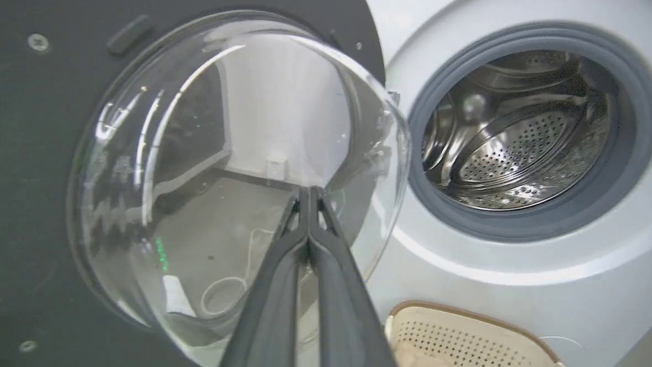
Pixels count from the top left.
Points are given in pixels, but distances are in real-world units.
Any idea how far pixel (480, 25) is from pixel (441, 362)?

527 mm.

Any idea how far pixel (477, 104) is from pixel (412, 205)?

408 mm.

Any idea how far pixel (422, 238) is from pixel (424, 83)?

279 mm.

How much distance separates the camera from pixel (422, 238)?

519 mm.

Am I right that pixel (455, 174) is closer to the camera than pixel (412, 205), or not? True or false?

False.

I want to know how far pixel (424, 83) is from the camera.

410 mm.

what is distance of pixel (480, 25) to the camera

363 mm.

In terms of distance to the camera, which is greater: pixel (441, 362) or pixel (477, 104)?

Pixel (477, 104).

